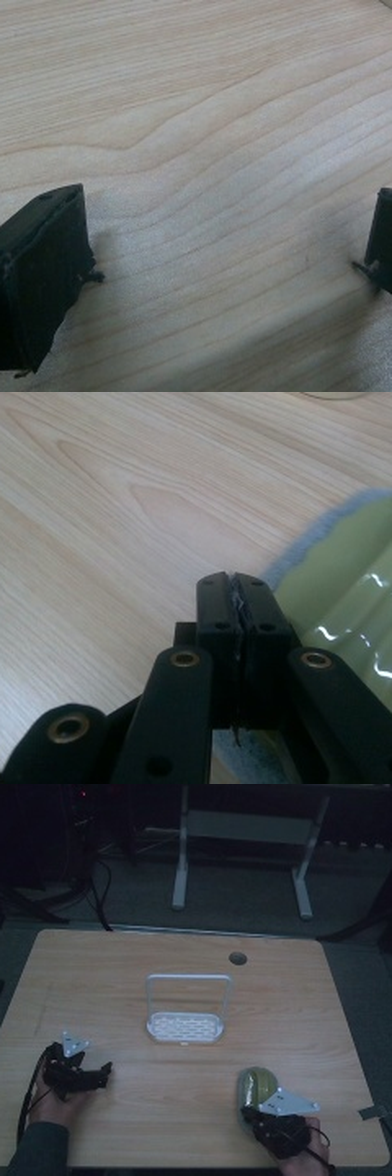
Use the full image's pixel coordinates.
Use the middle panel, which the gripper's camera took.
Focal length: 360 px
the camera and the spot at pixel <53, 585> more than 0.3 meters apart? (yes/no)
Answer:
No.
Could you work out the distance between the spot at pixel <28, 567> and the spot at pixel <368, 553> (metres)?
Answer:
My estimate is 0.15 meters.
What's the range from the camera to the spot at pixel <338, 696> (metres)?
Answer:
Maybe 0.06 meters.
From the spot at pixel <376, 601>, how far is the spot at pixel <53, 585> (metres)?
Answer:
Straight line: 0.13 meters.
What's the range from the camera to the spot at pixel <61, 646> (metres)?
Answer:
Approximately 0.14 meters.
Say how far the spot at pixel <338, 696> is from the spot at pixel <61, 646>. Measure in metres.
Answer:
~0.12 meters
